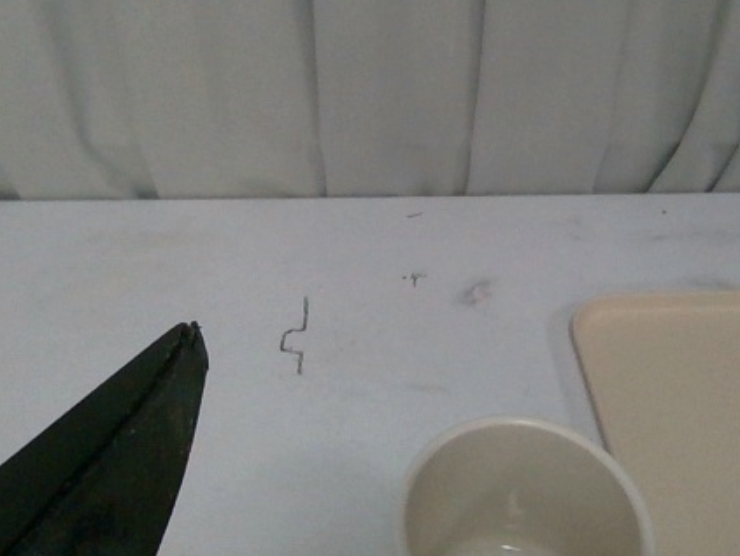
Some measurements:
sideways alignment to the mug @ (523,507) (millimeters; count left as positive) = -43
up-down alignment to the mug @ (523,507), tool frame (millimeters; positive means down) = 228
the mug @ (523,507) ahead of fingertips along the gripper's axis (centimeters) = 13
